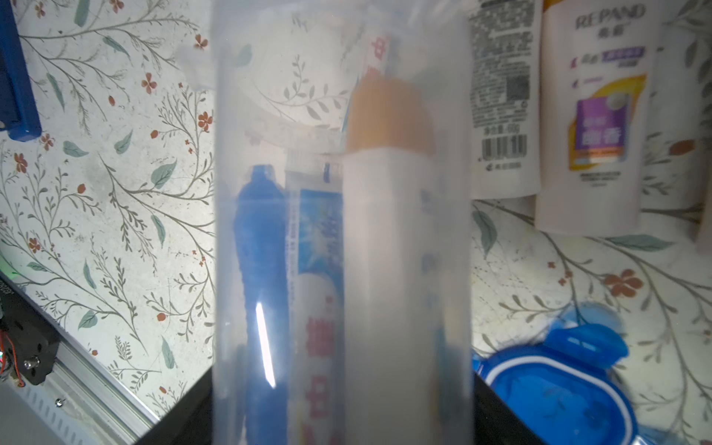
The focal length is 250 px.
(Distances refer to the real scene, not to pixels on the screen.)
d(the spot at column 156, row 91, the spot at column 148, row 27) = 4.3 cm
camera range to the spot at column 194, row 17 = 17.9 cm
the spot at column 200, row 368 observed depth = 22.2 cm
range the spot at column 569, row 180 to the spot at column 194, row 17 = 25.2 cm
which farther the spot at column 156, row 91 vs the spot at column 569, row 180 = the spot at column 156, row 91
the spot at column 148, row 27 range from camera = 18.9 cm
